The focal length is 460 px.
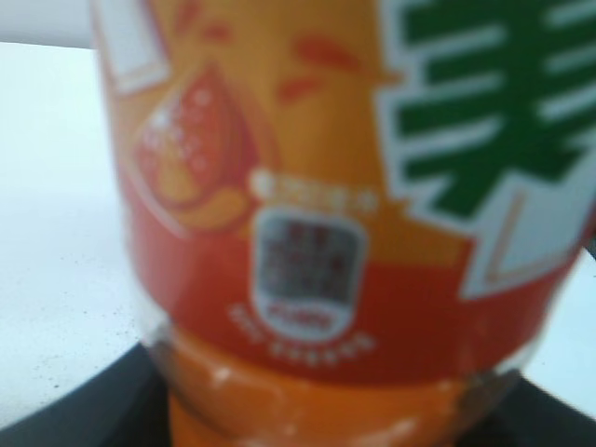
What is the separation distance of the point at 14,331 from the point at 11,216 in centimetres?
6.6

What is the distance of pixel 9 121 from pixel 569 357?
312mm

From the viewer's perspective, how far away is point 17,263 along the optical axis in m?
0.186

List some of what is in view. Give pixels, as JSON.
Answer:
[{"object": "blurred orange label", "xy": [345, 186]}]

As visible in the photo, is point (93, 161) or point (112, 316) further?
point (93, 161)

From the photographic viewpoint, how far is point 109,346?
16.2 cm

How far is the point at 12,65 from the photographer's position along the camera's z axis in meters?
0.322

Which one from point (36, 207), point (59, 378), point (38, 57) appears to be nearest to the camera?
point (59, 378)

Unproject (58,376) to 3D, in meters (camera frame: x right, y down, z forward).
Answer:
(-0.079, 0.054, 0.150)

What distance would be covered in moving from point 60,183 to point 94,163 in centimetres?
2.4

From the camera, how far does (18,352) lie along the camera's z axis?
155mm

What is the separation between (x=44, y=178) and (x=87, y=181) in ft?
0.065

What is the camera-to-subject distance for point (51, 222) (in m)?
0.207

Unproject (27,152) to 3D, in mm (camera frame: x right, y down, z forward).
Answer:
(-146, -31, 246)

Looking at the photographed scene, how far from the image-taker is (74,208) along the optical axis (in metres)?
0.218

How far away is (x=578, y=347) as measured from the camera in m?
0.200

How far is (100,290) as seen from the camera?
0.181m

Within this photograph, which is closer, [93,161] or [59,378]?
[59,378]
